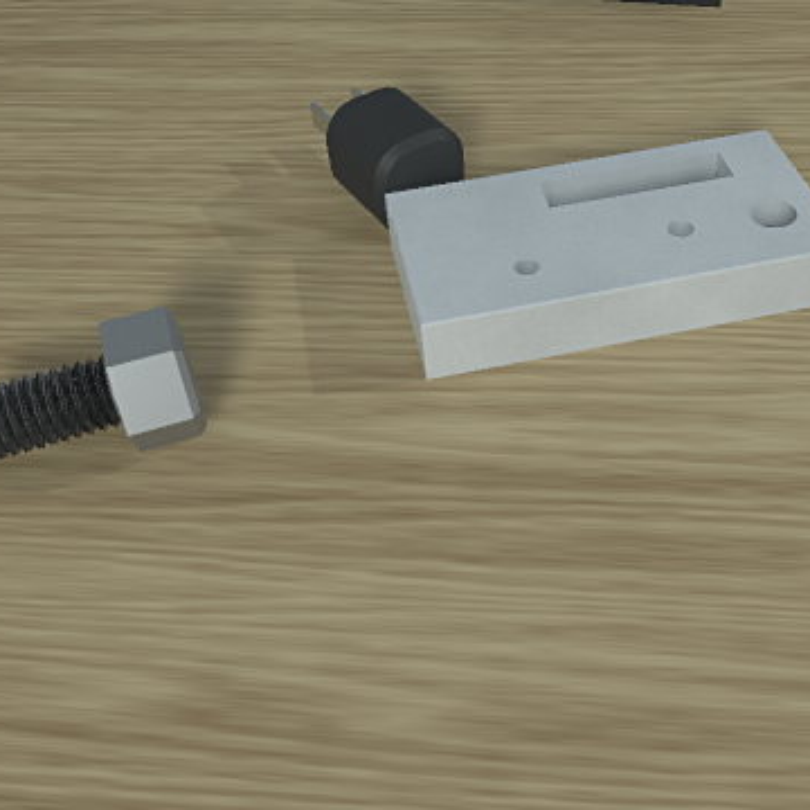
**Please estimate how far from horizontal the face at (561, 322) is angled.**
90°

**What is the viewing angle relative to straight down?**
44°

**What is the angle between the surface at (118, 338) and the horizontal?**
0°

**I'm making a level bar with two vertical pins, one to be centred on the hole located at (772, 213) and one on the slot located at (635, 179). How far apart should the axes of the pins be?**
1.3 in

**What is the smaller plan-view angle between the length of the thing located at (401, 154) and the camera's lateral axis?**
59°

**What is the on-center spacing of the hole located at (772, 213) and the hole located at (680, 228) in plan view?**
0.9 in

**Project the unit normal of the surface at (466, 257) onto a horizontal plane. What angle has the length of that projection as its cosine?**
90°

